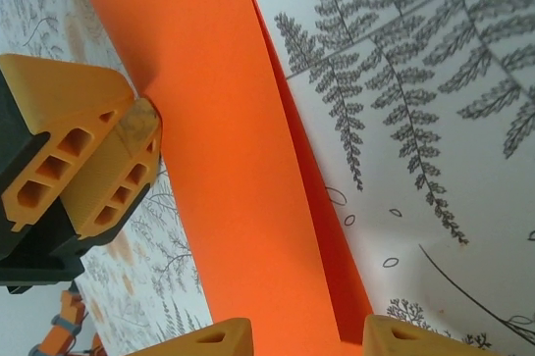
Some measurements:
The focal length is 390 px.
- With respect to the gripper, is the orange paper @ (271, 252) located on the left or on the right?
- Left.
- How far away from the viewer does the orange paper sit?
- 0.136 meters.
